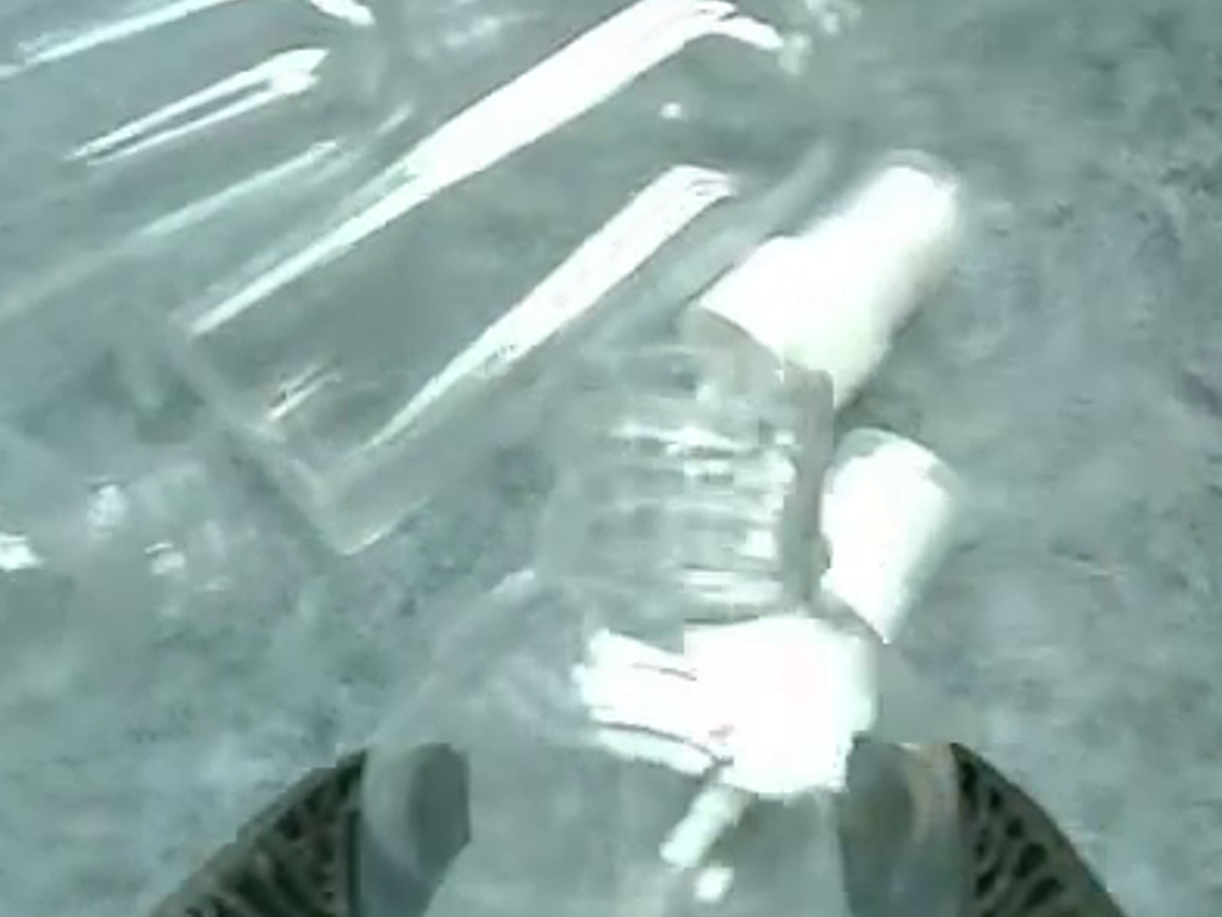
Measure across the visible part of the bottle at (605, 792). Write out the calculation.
Real size ≈ 4.7 cm
Opposite edges: (362, 792), (956, 792)
Apparent size = 956 - 362 = 594 px
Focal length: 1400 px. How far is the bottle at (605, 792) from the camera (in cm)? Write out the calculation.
Distance = focal length · real size / apparent size = 1400 · 4.7 / 594 = 11.1 cm
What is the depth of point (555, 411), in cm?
19.5
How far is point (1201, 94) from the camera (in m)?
0.213
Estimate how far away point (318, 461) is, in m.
0.194
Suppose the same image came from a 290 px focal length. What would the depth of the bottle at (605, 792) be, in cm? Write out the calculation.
Distance = focal length · real size / apparent size = 290 · 4.7 / 594 = 2.3 cm
